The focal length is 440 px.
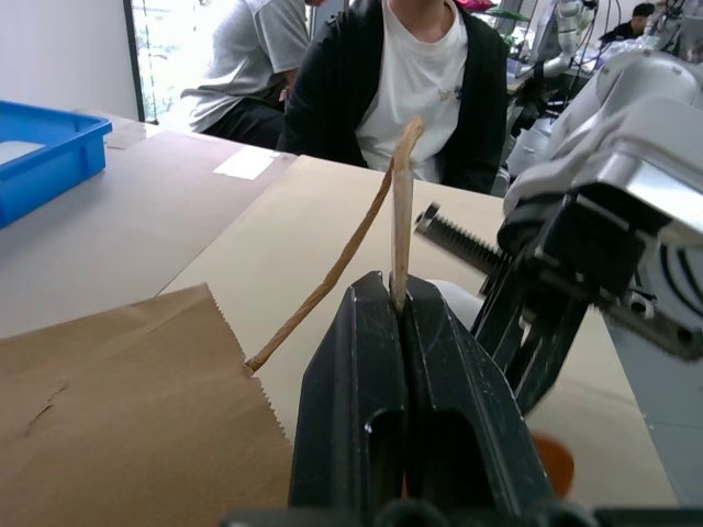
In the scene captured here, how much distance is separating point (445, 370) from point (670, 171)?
117mm

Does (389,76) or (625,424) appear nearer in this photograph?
(625,424)

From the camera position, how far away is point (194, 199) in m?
0.54

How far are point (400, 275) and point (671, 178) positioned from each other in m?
0.11

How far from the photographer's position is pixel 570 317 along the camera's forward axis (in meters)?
0.16

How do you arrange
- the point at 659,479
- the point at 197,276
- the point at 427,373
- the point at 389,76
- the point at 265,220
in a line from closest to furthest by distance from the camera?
the point at 427,373 < the point at 659,479 < the point at 197,276 < the point at 265,220 < the point at 389,76

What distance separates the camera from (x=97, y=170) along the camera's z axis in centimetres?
54.9

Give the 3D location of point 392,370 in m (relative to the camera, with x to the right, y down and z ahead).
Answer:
(0.006, 0.016, 0.063)

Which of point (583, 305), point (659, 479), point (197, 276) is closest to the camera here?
point (583, 305)

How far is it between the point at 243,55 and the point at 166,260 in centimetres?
103.2

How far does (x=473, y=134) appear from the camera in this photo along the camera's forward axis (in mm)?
977

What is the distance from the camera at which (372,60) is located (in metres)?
0.89

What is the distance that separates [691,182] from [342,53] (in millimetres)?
872

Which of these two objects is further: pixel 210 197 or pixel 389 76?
pixel 389 76

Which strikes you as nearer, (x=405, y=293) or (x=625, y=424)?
(x=405, y=293)

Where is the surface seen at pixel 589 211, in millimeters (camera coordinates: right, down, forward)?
(84, -18, 150)

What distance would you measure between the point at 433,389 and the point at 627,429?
0.33 metres

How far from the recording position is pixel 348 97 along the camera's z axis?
2.988 feet

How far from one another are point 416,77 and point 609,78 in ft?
2.51

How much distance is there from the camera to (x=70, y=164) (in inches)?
19.20

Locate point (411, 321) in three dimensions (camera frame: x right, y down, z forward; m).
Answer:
(0.010, 0.010, 0.073)

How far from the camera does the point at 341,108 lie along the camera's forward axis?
923mm

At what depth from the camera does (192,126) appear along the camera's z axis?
1.37 metres
